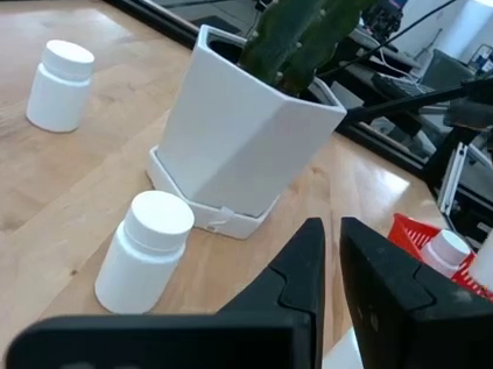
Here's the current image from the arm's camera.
- Moving sideways at a steady speed, the white-capped bottle located at (147, 246) would exit the picture slowest by heading which way, right or left?
- right
- If the round cap located at (157, 222) were moved to the opposite side of the gripper, would it then be to the right of the gripper from the camera's view?
- yes
